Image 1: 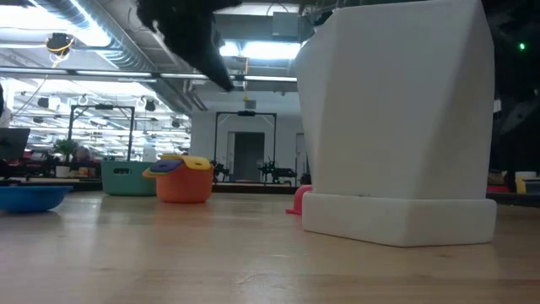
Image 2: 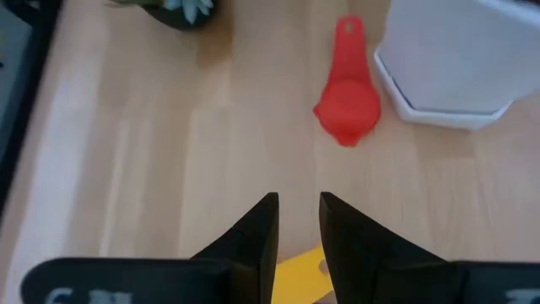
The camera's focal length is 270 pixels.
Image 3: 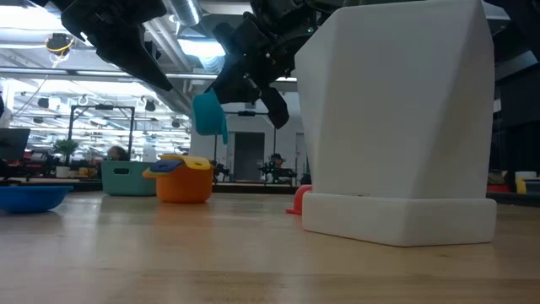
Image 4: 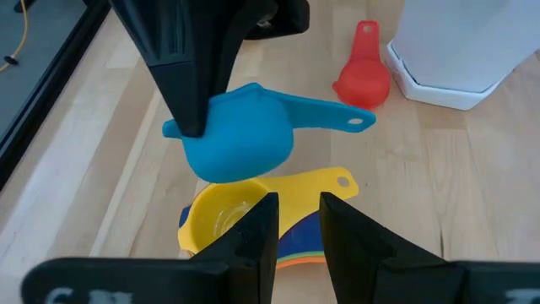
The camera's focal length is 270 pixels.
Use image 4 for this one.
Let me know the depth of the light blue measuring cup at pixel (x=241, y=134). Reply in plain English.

It's 13.5 cm away.

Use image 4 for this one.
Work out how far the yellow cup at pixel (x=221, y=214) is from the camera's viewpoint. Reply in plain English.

It's about 22.9 cm away.

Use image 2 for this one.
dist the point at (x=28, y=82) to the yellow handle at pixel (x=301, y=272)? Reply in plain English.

44.8 cm

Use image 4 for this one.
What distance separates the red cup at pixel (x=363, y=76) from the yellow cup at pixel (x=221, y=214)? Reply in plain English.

They're about 21.3 cm apart.

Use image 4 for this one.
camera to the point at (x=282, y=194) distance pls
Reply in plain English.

The depth is 21.4 cm.

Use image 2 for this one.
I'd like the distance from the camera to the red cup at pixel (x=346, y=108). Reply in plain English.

Roughly 25.1 cm from the viewpoint.

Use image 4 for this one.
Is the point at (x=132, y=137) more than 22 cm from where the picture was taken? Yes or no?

Yes.

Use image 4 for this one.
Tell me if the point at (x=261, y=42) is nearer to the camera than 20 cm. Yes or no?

No.

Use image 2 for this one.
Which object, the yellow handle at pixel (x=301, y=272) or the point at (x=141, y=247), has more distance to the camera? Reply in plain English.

The point at (x=141, y=247) is farther.

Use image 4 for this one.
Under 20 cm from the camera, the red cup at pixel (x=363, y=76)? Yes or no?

No.

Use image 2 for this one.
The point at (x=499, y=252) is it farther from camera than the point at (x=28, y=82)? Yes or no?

No.

